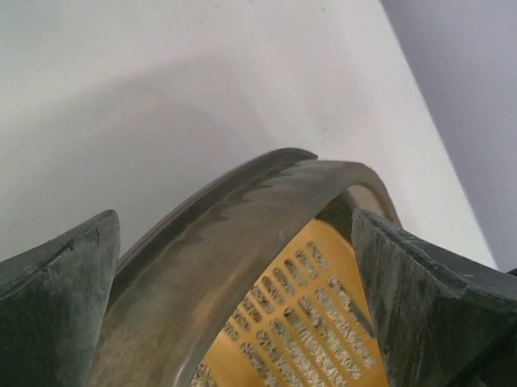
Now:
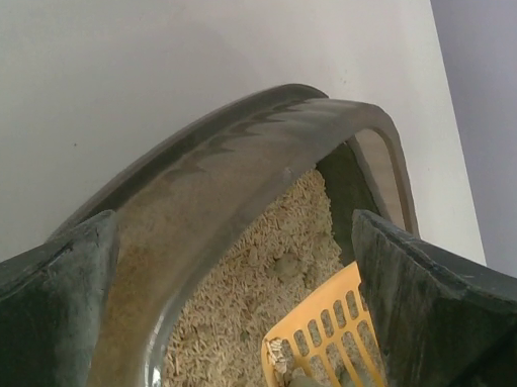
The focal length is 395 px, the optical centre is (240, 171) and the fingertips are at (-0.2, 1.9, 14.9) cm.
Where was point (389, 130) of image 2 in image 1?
[375, 184]
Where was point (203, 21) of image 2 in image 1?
[183, 103]
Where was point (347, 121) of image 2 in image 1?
[334, 181]
